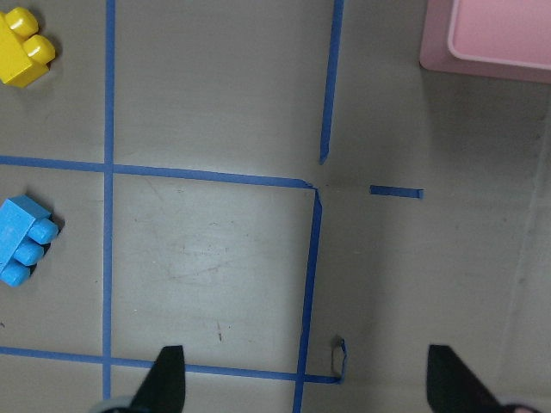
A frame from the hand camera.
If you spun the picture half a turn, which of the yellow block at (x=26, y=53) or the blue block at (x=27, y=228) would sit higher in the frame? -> the blue block
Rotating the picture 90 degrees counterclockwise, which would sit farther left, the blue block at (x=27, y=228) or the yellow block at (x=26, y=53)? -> the yellow block
